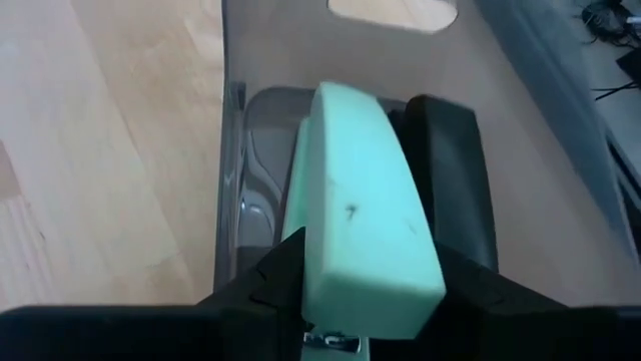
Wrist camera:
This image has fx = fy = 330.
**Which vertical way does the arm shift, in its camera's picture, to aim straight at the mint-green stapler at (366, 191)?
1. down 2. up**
2. up

